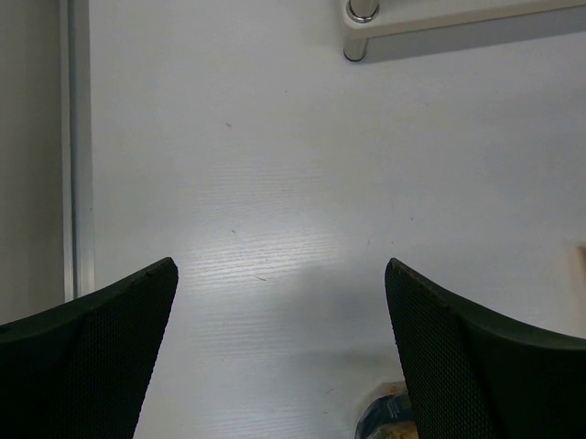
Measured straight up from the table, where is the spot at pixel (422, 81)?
0.0 centimetres
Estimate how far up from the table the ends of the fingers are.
22.0 centimetres
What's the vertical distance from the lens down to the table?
37.0 centimetres
